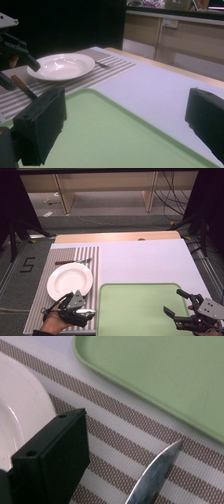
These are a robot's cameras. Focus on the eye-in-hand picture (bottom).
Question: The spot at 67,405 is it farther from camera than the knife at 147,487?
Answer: yes

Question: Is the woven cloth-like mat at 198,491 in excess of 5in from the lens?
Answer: yes

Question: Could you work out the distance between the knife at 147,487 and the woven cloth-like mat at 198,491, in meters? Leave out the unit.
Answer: 0.036

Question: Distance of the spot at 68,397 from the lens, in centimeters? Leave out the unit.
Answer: 22.0

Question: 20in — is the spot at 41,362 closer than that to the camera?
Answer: yes

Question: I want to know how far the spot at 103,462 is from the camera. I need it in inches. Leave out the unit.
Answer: 7.4

